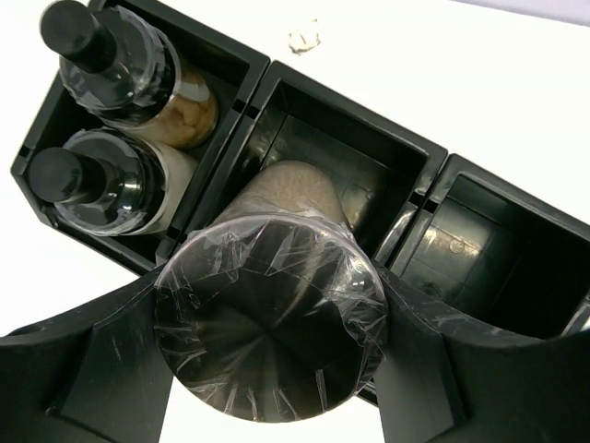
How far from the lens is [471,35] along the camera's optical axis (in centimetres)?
28.5

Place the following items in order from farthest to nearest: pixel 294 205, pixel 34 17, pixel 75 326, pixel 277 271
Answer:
pixel 34 17
pixel 294 205
pixel 277 271
pixel 75 326

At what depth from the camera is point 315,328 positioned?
0.10 meters

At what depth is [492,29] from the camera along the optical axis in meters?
0.28

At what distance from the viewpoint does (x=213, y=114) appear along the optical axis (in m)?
0.28

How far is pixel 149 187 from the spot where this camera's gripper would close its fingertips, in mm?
94

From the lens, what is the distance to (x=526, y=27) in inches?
11.14

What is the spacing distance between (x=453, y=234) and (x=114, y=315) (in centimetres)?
26.9

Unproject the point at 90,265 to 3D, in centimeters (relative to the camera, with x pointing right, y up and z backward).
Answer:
(-17.3, -3.5, -31.5)

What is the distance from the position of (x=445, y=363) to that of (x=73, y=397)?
7.1 centimetres

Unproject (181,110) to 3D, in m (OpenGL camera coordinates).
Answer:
(-0.069, 0.074, -0.232)

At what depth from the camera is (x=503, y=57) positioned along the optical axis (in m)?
0.28

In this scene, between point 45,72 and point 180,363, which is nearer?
point 180,363

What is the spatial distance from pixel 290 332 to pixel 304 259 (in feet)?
0.07

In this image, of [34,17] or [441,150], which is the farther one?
[34,17]

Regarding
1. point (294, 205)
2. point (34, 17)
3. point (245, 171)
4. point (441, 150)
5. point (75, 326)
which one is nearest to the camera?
point (75, 326)

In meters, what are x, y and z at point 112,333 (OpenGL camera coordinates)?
(-0.041, -0.025, -0.084)

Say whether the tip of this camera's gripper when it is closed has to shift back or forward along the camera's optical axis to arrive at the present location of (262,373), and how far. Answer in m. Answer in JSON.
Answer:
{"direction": "back", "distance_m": 0.044}

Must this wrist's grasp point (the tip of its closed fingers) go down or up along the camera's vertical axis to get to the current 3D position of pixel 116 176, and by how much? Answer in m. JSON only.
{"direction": "up", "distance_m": 0.041}

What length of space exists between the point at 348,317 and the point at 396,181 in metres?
0.20

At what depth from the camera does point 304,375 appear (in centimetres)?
10.6

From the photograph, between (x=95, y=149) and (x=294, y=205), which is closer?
(x=294, y=205)

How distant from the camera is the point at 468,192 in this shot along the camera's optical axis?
0.24m

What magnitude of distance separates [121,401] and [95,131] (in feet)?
0.50

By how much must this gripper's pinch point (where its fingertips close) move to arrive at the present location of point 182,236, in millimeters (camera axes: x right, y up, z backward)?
(-60, 9, -77)

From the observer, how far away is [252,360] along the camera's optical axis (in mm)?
105

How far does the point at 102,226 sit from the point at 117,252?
3.49 inches
